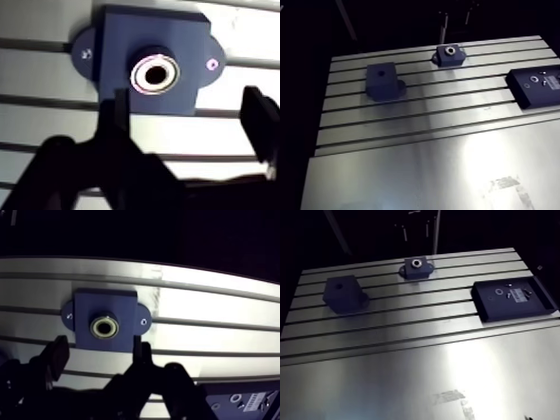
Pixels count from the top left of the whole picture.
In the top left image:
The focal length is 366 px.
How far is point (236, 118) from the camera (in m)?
0.313
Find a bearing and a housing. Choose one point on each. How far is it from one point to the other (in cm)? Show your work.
Bearing: at (155, 74), depth ≈ 26.2 cm
Housing: at (136, 32), depth ≈ 25.1 cm
Gap in the image plane ≈ 3.2 cm
Depth gap = 26.2 − 25.1 = 1.1 cm
Distance = √(gap in the image plane² + depth gap²) = √(3.2² + 1.1²) = 3.4 cm
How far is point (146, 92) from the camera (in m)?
0.260
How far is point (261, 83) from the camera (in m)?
0.299
